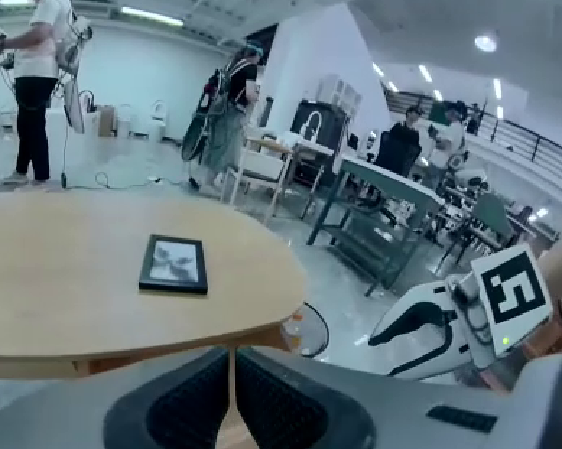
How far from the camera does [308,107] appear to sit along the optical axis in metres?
2.60

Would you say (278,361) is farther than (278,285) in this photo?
No

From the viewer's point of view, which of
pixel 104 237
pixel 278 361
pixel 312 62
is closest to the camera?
pixel 278 361

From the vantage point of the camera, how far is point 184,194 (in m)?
1.92

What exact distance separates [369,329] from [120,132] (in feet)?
17.50

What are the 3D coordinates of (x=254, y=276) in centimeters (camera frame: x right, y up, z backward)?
(-5.0, -10.5, -42.8)

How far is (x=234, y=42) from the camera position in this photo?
4151 millimetres

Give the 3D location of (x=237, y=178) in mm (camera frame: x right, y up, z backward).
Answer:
(-311, 346, -1567)

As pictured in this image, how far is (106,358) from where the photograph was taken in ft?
0.59

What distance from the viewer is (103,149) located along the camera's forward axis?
2.51 m

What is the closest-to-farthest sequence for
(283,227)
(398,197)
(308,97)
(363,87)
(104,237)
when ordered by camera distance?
(104,237)
(398,197)
(283,227)
(308,97)
(363,87)

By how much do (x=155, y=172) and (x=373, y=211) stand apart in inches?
90.16

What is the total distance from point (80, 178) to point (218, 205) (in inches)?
70.42

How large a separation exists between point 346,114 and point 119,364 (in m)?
3.05

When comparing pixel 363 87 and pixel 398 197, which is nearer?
pixel 398 197

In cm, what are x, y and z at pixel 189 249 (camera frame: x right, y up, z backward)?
(-18.1, -4.9, -40.4)

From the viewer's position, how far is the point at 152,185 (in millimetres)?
1844

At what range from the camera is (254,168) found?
1.66 meters

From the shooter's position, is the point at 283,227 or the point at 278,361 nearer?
the point at 278,361

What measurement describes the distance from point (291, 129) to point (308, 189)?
2.827ft

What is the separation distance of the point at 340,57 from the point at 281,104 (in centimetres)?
212.2

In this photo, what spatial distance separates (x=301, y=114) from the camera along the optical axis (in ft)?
8.75

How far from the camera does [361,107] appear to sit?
448.7 centimetres
